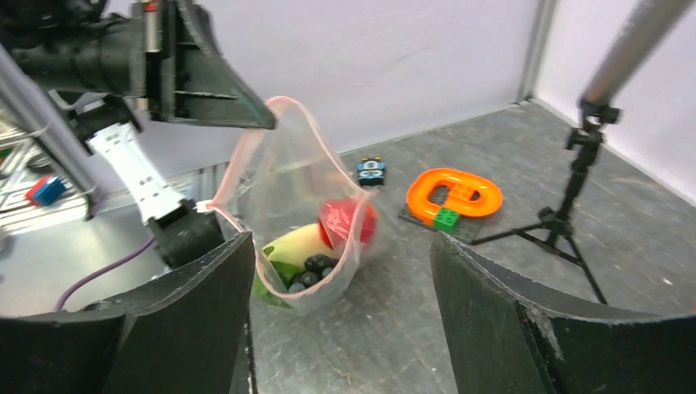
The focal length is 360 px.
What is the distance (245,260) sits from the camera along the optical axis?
5.19 inches

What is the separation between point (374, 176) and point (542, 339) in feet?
1.981

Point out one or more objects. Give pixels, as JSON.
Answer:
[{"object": "red apple", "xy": [349, 220]}]

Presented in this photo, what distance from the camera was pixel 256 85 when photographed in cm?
69.5

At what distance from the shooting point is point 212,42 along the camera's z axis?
29.7 cm

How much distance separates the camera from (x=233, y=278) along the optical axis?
0.389ft

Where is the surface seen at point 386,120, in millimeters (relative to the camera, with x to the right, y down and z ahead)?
(95, -182, 827)

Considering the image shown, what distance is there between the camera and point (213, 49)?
0.287 metres

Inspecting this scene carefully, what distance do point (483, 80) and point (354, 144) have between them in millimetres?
335

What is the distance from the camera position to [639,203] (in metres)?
0.565

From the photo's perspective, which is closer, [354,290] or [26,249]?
[354,290]

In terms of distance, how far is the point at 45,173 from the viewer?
819 mm

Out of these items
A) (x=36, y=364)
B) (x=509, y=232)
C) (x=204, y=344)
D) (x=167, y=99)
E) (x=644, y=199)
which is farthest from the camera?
(x=644, y=199)

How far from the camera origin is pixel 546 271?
0.499m

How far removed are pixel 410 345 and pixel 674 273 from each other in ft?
1.212

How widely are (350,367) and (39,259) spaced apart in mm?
604

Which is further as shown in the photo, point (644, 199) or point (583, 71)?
point (583, 71)

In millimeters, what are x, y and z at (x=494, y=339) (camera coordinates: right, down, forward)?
(36, 34, 86)
